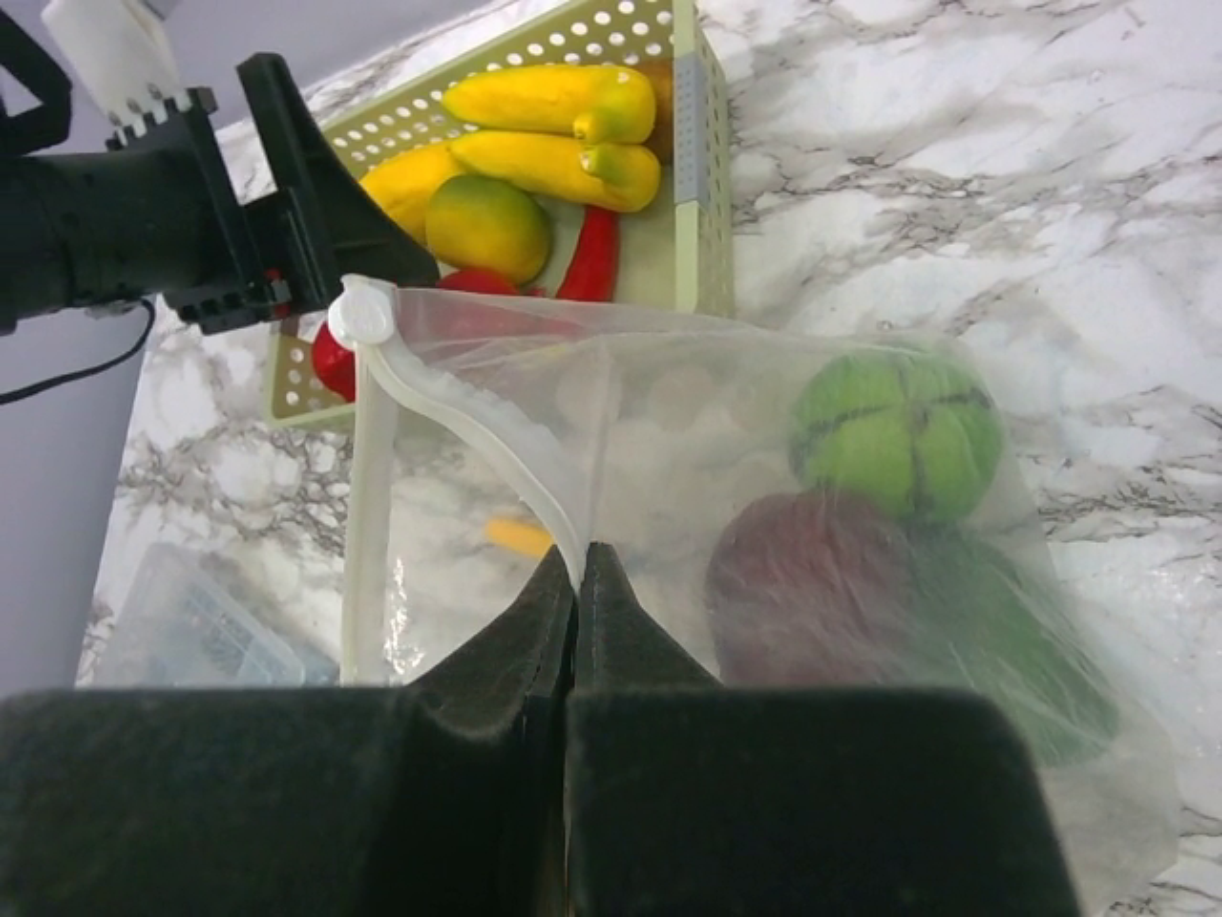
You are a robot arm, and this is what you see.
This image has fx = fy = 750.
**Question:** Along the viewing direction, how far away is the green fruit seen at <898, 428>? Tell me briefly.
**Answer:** The camera sees the green fruit seen at <898, 428> at a depth of 12.3 in.

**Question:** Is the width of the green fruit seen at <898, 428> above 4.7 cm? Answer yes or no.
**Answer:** Yes.

